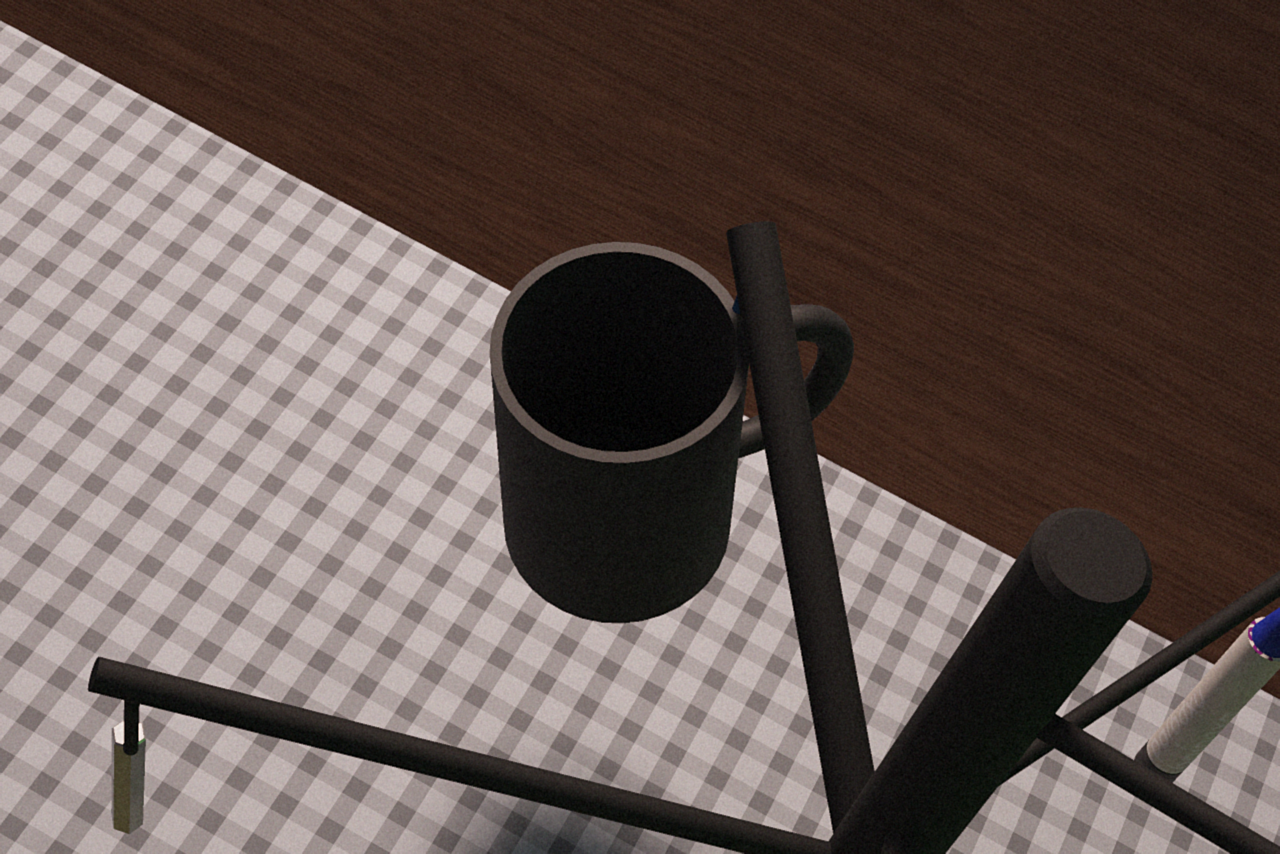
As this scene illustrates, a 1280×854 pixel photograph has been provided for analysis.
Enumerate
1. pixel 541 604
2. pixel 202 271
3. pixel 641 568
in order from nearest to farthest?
pixel 641 568 → pixel 541 604 → pixel 202 271

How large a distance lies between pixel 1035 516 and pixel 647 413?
128.3 cm

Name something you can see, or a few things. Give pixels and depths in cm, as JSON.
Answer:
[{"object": "mug", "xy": [629, 388], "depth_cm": 63.1}]

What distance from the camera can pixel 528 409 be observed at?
2.016ft

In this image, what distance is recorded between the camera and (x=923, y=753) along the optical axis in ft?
1.51

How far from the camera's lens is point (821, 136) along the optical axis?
2077 mm

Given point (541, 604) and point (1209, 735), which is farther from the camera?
point (541, 604)

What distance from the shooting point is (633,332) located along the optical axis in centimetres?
60.5

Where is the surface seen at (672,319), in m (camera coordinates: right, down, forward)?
(0.009, -0.029, 0.593)

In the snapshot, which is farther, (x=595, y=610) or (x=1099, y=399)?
(x=1099, y=399)

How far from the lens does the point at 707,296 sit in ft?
1.87

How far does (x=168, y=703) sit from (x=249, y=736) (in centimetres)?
24.6

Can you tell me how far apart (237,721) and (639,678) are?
28.9 cm

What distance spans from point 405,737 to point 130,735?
0.06 m

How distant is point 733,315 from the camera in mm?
562

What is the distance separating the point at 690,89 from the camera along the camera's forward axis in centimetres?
207.7

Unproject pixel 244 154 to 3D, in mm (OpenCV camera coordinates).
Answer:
(-150, -104, 833)

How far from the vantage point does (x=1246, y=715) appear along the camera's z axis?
30.76 inches
